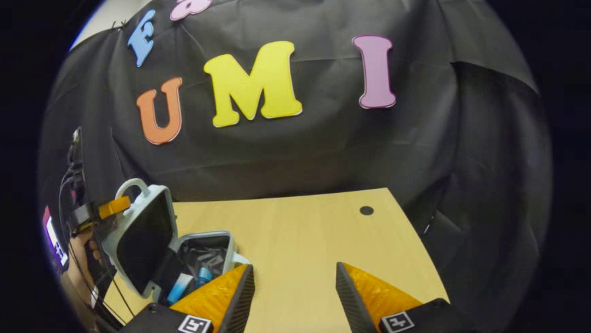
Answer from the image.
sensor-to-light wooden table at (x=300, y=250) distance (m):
0.597
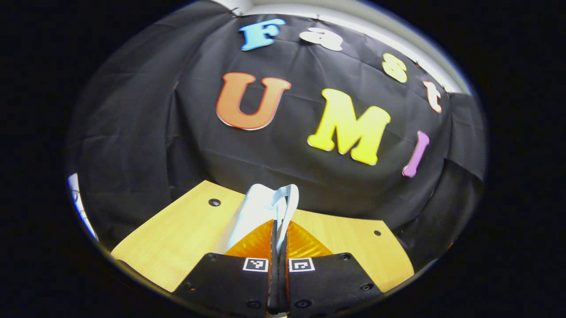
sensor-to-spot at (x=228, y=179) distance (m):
0.636
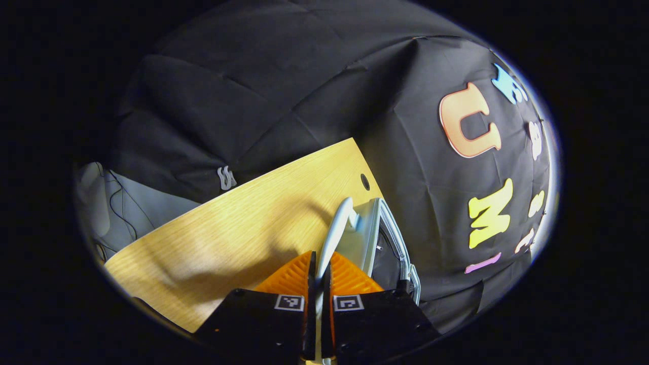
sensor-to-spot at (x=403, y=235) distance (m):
0.641
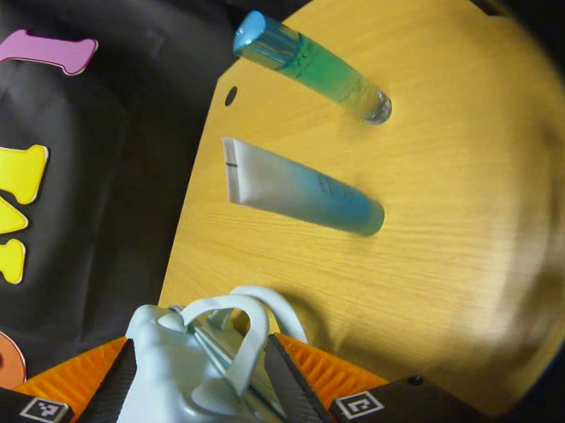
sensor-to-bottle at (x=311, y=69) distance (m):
0.178
